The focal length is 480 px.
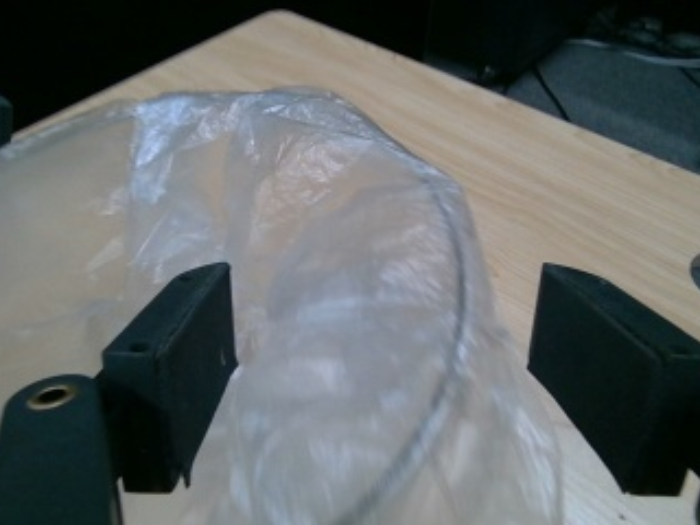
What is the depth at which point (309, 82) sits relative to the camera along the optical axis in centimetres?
48.0

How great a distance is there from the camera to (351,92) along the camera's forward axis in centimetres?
46.2

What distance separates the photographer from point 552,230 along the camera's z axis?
0.334m

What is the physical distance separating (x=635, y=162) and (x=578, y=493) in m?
0.263

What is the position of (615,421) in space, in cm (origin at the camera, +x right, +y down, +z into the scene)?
(4.1, 2.5, 7.4)

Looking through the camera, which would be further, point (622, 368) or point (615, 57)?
point (615, 57)

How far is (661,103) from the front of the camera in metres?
1.480

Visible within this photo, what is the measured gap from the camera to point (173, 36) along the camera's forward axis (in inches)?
38.01

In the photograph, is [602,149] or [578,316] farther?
[602,149]

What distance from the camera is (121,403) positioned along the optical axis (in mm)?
63

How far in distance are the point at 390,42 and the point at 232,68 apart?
1147 millimetres

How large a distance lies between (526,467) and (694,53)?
1.956 meters

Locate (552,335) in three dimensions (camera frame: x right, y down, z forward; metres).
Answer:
(0.039, 0.014, 0.092)

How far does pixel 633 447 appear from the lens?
70 millimetres

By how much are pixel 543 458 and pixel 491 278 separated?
0.114m

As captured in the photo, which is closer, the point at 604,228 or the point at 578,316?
the point at 578,316

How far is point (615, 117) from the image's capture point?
1452 millimetres

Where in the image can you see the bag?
[298, 219]
